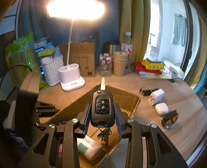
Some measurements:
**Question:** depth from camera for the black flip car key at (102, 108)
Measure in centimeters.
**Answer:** Depth: 10.7 cm.

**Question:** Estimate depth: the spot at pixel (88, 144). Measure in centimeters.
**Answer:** It's about 11.3 cm away.

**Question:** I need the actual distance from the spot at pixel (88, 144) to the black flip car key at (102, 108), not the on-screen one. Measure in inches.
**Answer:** Close to 3.2 in.

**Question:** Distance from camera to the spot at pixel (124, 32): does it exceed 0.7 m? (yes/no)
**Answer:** No.

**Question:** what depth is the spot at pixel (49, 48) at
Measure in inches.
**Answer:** 10.7 in from the camera.

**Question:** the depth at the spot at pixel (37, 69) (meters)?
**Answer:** About 0.256 m from the camera.

